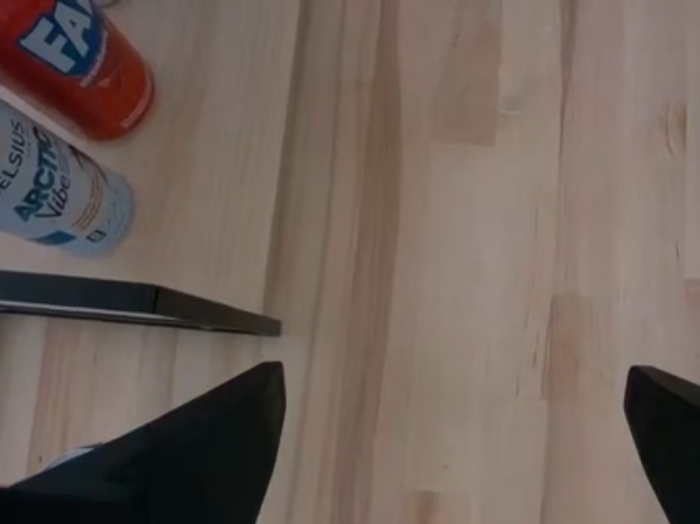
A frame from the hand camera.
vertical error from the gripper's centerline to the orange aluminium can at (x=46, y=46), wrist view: Up by 84 mm.
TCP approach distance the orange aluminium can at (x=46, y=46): 180 mm.
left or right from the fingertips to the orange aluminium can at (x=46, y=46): Left.
